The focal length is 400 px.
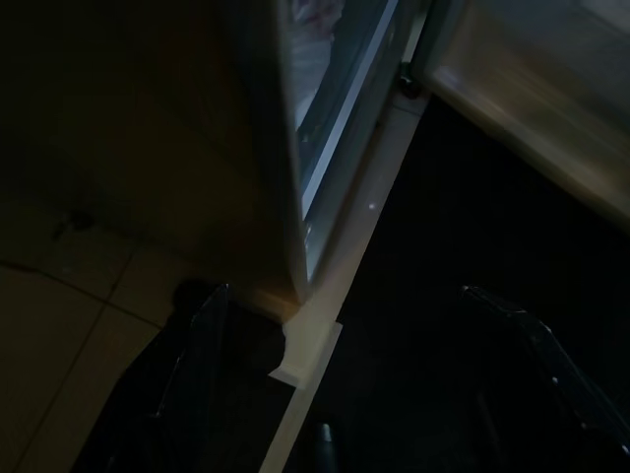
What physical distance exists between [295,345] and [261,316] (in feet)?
0.218

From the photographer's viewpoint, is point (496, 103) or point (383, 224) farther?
point (383, 224)

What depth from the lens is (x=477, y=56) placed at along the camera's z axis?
1.811 ft

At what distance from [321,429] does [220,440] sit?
14.3 centimetres

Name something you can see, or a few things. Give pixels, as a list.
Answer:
- dark floor mat (443,247)

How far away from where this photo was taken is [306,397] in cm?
57.7

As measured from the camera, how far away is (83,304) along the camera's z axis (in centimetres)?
61.1

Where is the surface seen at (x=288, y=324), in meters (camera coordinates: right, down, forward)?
(-0.044, 0.133, 0.604)

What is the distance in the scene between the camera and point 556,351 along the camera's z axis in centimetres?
7.2

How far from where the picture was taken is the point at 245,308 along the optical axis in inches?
23.79

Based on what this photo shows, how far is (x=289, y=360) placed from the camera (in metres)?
0.590

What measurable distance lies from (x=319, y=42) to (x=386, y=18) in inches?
4.57

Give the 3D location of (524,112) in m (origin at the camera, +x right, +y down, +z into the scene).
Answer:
(0.278, -0.166, 0.541)

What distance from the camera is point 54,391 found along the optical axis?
1.895ft

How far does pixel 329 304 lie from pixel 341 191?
0.564ft

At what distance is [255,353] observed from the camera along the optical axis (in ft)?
1.938
